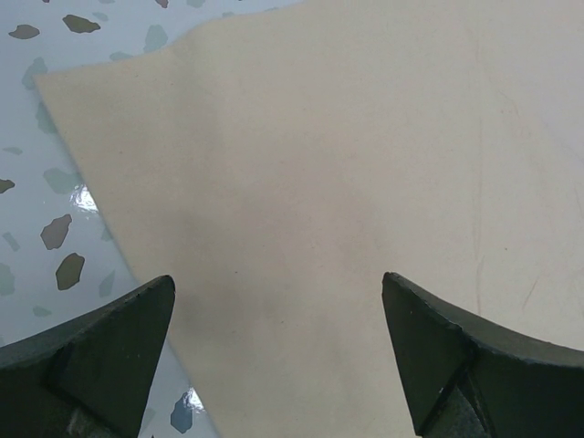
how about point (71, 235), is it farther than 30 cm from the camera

nope

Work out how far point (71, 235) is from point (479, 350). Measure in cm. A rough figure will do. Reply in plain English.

I'd say 20 cm.

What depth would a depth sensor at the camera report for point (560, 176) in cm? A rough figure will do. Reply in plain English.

Looks like 33 cm.

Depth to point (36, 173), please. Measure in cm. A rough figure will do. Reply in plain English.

Roughly 19 cm.

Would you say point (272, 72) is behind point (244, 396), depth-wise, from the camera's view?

yep

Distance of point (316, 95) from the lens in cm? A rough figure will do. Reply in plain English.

I'd say 25 cm.

